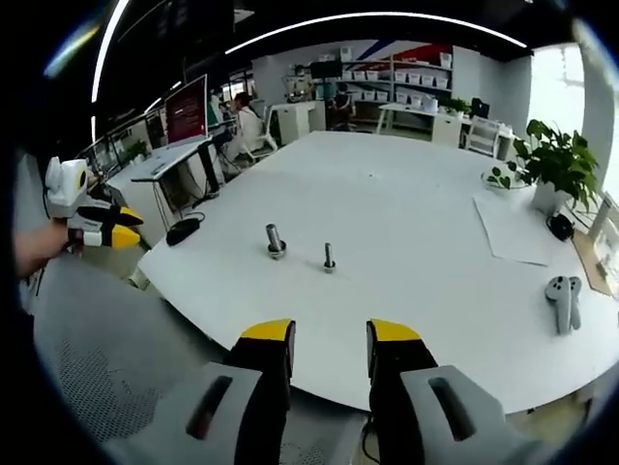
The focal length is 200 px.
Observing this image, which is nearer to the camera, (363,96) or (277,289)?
(277,289)

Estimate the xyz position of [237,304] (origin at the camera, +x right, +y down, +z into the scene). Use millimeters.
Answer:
(-136, 124, 298)

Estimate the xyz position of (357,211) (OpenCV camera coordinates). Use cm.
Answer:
(8.8, -4.2, 46.5)

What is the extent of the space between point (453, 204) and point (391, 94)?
5.336 metres

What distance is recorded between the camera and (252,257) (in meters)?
0.381

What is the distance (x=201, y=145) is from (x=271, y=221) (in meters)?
0.411

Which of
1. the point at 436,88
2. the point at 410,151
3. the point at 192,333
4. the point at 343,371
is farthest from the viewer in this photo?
the point at 436,88

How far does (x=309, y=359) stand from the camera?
0.737 ft

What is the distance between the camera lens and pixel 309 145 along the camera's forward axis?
89.6cm

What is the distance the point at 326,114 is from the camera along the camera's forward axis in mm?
3971

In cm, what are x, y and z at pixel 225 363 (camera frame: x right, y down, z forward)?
(-3.8, 5.5, 6.3)

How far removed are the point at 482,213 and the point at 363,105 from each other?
17.029 feet

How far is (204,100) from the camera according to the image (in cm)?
52.3

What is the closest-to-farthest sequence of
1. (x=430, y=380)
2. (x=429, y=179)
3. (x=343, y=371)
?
(x=430, y=380), (x=343, y=371), (x=429, y=179)

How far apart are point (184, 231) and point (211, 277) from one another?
0.199 metres

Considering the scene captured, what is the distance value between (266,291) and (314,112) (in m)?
4.457

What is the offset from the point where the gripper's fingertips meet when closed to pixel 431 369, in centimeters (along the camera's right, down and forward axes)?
(3.1, -0.2, -7.3)

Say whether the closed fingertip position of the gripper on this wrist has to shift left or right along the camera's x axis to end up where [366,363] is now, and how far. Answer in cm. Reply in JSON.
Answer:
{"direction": "right", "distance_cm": 4.8}

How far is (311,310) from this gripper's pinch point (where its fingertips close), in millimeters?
171

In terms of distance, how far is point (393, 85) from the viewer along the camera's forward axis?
13.285 feet

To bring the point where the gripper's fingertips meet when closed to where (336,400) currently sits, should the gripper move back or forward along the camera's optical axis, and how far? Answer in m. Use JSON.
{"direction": "forward", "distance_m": 0.050}

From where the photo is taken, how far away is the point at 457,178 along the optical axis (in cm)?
56.9

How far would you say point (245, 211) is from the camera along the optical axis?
509mm

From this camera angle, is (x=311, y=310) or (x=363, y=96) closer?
(x=311, y=310)

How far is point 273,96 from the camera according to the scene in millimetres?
4638

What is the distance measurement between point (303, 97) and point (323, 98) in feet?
2.700

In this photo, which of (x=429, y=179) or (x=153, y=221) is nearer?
(x=429, y=179)
